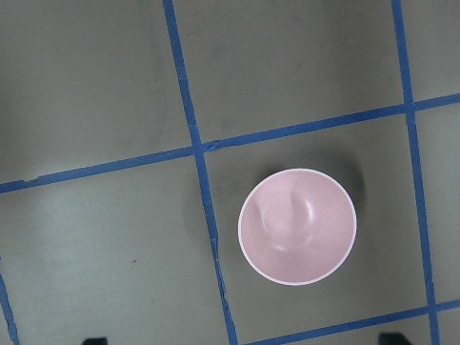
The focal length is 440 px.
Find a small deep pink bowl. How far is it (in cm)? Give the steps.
Pixel: (297, 215)
Endpoints: (238, 227), (356, 227)
Span in the image = 356 - 238 = 118 px
Real span ≈ 11.8 cm
Depth = focal length · real span / span in the image = 440 · 11.8 / 118 = 44.0 cm
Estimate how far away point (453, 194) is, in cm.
49.8
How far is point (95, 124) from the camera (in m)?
0.465
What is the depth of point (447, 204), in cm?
49.9
